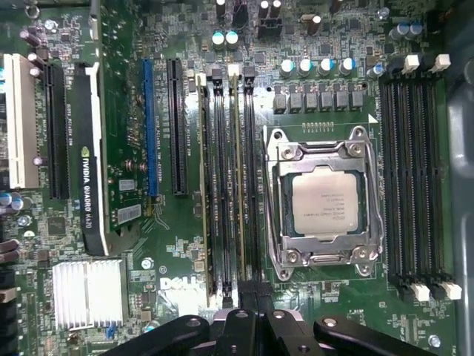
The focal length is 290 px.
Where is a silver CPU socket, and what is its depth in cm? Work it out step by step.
Location: (326, 200)
Endpoints: (320, 142), (326, 264)
Apparent size = sqrt((326 - 320)^2 + (264 - 142)^2) = 122 px
Actual size ≈ 8.2 cm
Depth = focal length * actual size / apparent size = 290 * 8.2 / 122 = 19.5 cm
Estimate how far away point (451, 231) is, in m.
0.20
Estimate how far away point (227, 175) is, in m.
0.20
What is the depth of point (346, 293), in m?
0.20
